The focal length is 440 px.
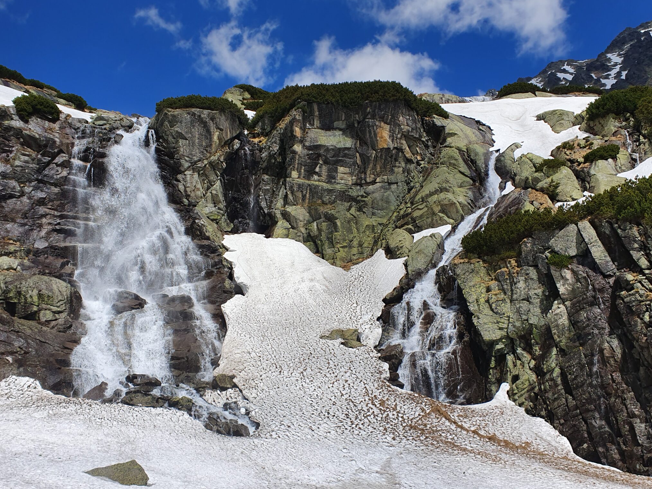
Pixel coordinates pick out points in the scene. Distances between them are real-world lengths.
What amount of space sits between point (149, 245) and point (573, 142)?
34376mm

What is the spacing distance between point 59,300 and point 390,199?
27.3 metres

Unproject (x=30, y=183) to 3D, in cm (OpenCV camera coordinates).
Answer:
(-2073, -428, 3001)

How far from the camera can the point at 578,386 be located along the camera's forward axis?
19.1m

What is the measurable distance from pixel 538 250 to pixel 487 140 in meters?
23.3

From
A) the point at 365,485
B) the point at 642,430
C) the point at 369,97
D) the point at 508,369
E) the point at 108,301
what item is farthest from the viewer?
the point at 369,97

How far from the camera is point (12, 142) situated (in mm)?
31292

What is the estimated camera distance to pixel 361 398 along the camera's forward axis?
21271 millimetres

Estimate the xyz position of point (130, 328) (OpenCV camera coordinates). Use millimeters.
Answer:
(-10841, 4634, 24233)

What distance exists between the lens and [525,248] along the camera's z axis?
76.0 ft

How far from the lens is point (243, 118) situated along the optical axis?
45.7 m

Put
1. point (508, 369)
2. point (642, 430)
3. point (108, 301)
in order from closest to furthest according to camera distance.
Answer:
point (642, 430)
point (508, 369)
point (108, 301)

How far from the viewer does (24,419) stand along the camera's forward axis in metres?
15.5

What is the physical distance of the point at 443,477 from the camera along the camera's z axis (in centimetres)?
1508

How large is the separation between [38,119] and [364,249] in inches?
1115

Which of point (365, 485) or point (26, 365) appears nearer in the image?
point (365, 485)

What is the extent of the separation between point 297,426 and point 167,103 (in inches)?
1380

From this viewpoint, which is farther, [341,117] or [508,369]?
[341,117]

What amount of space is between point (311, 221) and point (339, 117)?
1054 cm

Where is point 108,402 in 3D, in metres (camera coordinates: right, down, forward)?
(-9.27, 6.70, 18.59)

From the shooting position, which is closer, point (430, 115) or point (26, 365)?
point (26, 365)

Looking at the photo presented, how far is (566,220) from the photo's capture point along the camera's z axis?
874 inches

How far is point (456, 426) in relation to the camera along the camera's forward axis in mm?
19370
